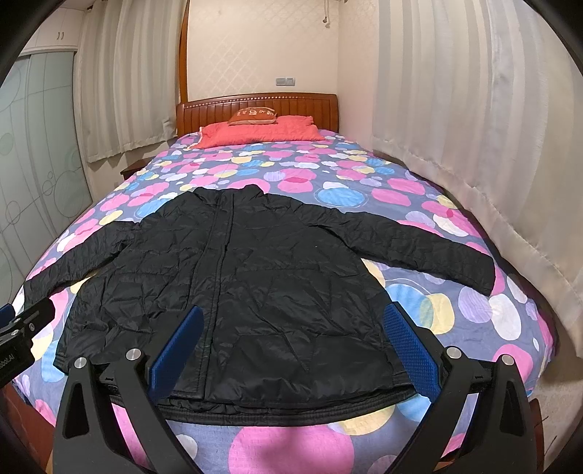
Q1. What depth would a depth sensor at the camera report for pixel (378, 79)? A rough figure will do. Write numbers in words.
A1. eight hundred fifty millimetres

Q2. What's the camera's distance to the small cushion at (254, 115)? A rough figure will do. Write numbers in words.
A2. one thousand four hundred twenty-eight millimetres

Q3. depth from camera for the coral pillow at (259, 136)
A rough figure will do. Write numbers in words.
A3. one thousand four hundred eight millimetres

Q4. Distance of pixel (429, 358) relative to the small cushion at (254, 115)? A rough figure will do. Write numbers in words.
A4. one thousand seven hundred twenty-one millimetres

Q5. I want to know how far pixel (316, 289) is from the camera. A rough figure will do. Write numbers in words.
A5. three hundred twenty-one millimetres

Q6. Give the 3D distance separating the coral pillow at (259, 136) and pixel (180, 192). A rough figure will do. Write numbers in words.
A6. eight hundred ninety-nine millimetres

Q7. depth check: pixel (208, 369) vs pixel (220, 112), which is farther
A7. pixel (220, 112)

